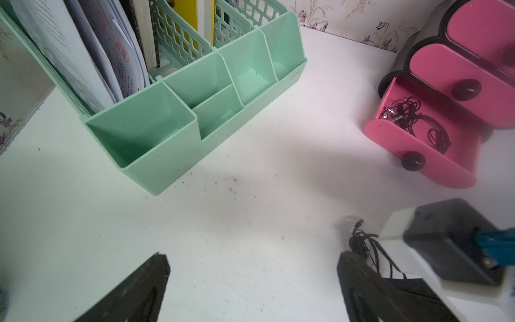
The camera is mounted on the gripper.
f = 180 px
Laterally, the round black knob at x=412, y=160 lies away from the gripper tips by 25.4 centimetres to the right.
Measured at the fingertips, my distance to the bottom drawer at x=449, y=168 is 35.8 centimetres.
